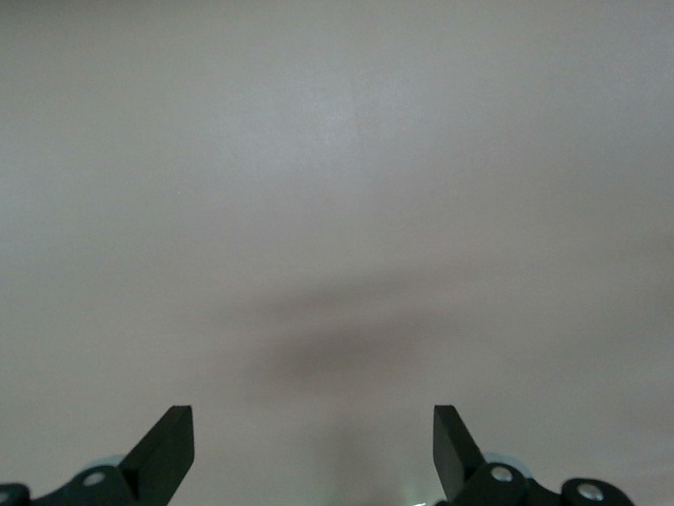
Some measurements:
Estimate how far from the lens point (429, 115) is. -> 56.2cm.
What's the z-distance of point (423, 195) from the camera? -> 58.1cm.
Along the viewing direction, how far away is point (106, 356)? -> 62.1cm.
